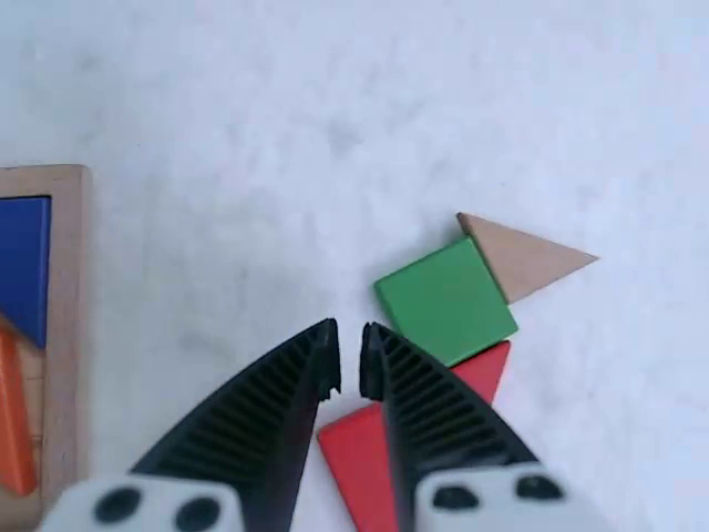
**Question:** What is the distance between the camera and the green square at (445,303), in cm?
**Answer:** 15.9 cm

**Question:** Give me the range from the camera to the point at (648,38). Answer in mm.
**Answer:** 179 mm

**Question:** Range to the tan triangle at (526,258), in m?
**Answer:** 0.164 m

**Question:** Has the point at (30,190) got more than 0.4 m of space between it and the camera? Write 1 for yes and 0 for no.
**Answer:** 0

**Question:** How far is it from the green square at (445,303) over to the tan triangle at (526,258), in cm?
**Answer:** 3.1 cm

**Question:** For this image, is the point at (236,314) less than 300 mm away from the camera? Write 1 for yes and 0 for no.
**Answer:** 1

